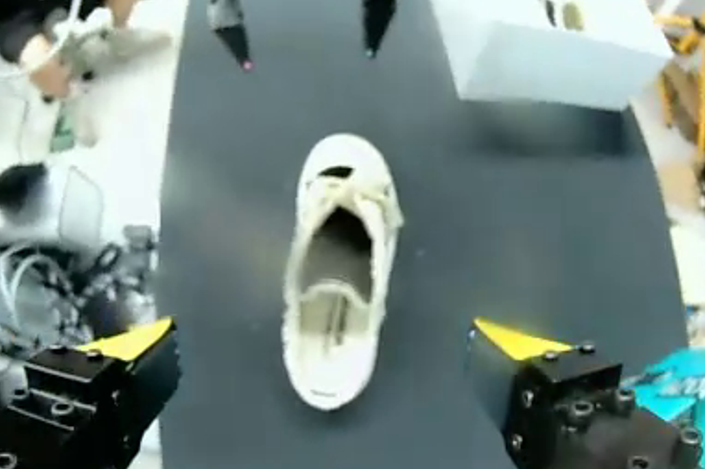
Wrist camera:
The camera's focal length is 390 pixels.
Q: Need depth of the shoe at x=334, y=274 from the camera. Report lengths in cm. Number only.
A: 32
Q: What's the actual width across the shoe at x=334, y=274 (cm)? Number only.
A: 8
